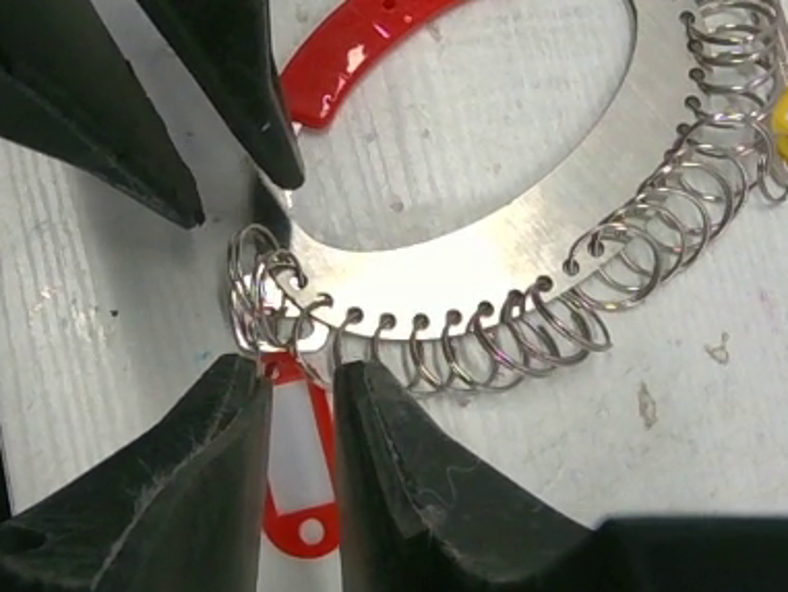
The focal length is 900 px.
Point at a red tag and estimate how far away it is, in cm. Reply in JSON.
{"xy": [298, 477], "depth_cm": 21.5}
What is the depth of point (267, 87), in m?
0.159
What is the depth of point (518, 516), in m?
0.082
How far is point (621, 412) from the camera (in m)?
0.221
